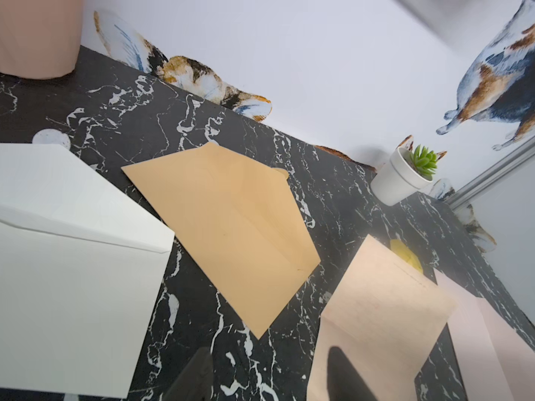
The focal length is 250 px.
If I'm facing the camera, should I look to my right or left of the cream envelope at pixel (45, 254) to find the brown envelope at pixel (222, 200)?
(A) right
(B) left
B
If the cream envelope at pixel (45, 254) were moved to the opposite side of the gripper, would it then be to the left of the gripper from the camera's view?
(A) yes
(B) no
B
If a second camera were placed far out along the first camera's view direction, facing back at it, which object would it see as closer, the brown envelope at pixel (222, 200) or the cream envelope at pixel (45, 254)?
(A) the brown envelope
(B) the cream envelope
A
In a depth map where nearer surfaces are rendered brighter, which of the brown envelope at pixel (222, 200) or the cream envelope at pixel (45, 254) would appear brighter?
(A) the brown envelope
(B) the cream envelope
B
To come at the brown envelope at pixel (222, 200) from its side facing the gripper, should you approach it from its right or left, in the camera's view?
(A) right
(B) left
A
